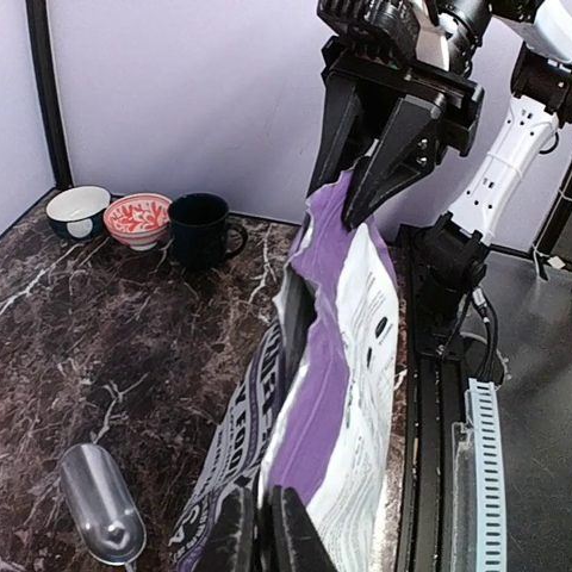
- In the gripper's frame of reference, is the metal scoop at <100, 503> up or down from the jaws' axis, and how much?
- 8 in down
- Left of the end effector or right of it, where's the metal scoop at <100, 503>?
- Left
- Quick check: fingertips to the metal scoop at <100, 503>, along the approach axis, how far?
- 6 in
